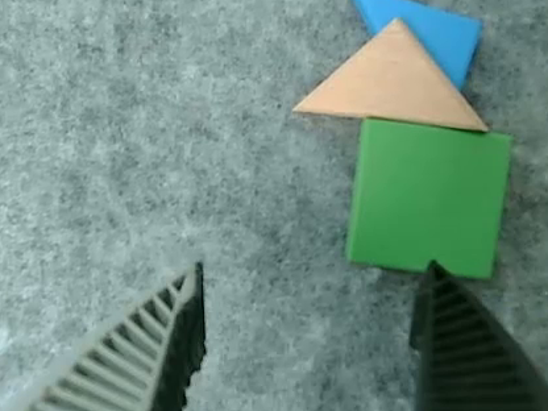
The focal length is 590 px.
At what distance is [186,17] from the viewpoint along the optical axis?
5.86 inches

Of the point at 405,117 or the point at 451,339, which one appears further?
the point at 405,117

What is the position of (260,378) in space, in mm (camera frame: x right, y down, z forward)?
(-3, 41, 141)

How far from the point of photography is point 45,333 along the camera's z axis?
145 millimetres

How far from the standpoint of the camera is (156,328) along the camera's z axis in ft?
0.334

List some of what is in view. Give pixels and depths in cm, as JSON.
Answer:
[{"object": "blue wooden triangle", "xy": [430, 24], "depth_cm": 13.7}, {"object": "green wooden square", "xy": [430, 196], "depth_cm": 12.9}, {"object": "tan wooden triangle", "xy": [393, 78], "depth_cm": 12.9}]

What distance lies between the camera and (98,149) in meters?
0.148

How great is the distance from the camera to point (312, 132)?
0.144 meters

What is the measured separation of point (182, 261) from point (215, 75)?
1.83 inches

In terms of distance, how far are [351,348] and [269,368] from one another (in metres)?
0.020

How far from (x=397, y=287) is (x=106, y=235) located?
7.2 centimetres

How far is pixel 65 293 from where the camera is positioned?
0.478 ft

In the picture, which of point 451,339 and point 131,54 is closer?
point 451,339

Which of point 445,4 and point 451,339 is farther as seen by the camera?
point 445,4

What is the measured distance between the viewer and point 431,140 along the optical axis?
0.129 metres

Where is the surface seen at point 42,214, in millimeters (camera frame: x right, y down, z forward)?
(-58, 2, 148)

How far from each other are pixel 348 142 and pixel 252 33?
0.119ft

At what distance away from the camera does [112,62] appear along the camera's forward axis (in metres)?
0.150
